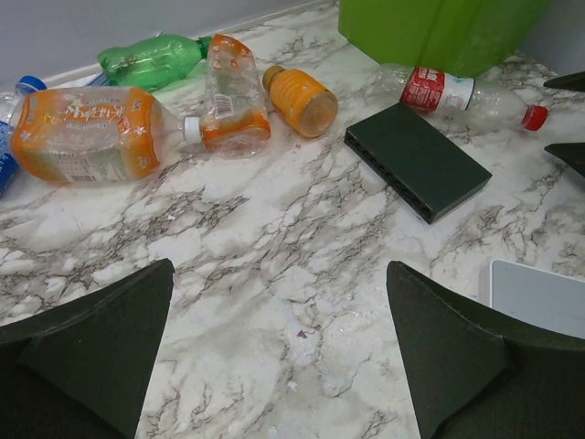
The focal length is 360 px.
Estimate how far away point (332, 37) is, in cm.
61.6
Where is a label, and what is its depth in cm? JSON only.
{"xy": [431, 89], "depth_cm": 46.4}
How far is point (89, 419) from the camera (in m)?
0.090
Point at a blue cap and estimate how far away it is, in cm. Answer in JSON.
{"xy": [29, 84], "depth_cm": 45.5}
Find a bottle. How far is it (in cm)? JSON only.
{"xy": [307, 105], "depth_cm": 43.4}
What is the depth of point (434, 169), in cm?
42.8
